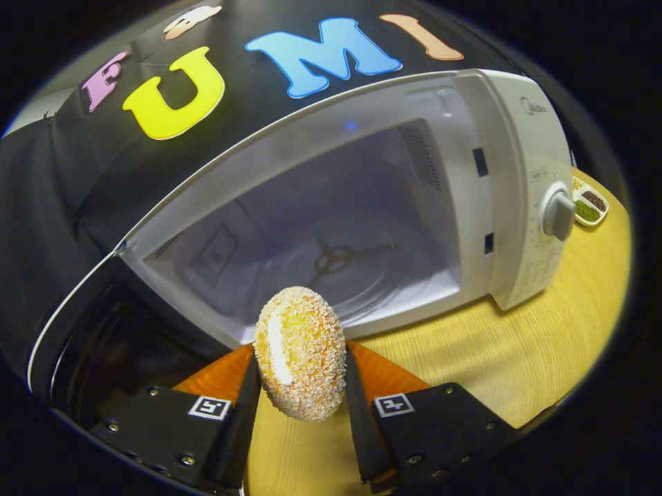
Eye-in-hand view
Q: So how far away from us is point column 198, row 380 in this picture? No need to be exact.
A: 8 centimetres.
Q: distance camera point column 361, row 405
No need to be exact.
A: 7 centimetres.
Q: What is the distance between the camera and point column 170, row 308? No need to be exact.
A: 17 centimetres.
